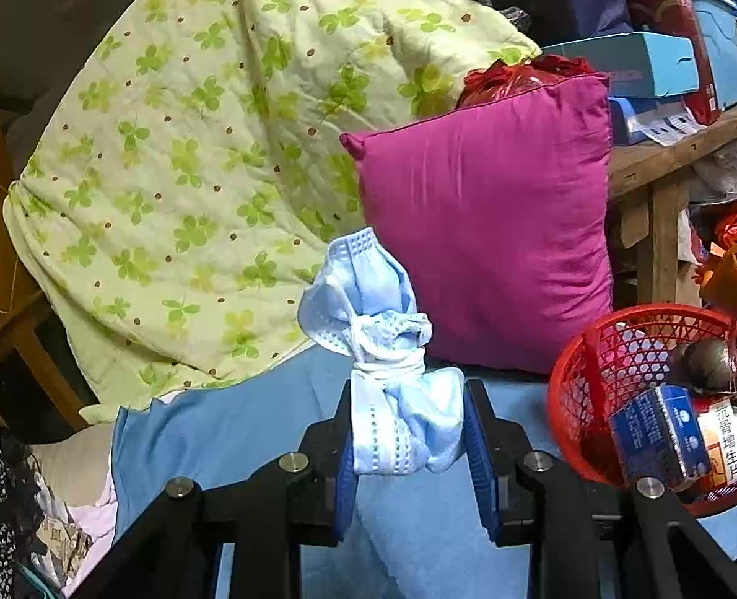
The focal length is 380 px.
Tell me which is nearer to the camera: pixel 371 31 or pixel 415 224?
pixel 415 224

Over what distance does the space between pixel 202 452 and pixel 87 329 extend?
62.8cm

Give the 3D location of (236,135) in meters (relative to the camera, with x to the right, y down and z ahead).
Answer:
(-0.372, -0.443, 0.934)

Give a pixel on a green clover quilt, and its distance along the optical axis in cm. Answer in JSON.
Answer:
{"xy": [237, 116], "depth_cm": 91.9}

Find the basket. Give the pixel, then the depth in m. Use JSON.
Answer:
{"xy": [590, 363], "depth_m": 0.322}

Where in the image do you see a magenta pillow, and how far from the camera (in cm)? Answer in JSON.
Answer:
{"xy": [485, 227], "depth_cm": 39.7}

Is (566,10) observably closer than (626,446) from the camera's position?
No

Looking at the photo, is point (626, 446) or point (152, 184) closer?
point (626, 446)

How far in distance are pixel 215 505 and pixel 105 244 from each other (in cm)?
109.3

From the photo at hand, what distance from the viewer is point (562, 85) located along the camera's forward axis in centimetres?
29.9

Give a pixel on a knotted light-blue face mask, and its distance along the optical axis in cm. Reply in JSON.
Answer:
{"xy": [376, 345], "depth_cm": 11.1}

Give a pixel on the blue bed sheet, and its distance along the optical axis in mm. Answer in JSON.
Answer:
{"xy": [237, 438], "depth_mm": 643}

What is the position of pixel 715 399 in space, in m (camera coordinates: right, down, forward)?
(0.283, 0.087, 0.208)

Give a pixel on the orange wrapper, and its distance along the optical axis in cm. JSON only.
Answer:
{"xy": [736, 274], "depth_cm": 10.0}

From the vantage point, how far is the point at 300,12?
67.5 centimetres

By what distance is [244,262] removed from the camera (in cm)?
97.8

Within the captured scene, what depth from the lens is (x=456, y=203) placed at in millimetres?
414

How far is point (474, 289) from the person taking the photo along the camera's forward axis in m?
0.437

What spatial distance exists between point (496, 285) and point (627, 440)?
224 mm

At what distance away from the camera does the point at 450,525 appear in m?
0.352

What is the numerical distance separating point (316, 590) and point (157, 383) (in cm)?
78.9

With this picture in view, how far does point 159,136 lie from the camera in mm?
875

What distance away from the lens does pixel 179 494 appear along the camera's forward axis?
0.068 meters
